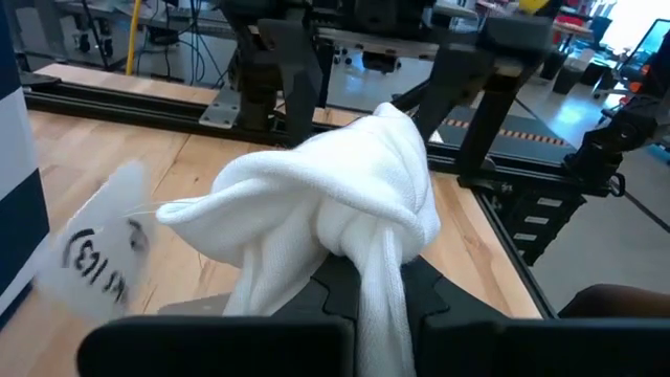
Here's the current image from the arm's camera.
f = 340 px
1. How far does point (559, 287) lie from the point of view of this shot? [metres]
1.400 metres
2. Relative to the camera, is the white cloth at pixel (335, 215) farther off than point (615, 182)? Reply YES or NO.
NO
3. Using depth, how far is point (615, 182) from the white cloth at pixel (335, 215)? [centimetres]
72.1 centimetres
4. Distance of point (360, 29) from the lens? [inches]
8.0 inches
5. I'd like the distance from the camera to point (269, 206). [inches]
3.9 inches
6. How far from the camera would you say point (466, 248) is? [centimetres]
43.7 centimetres
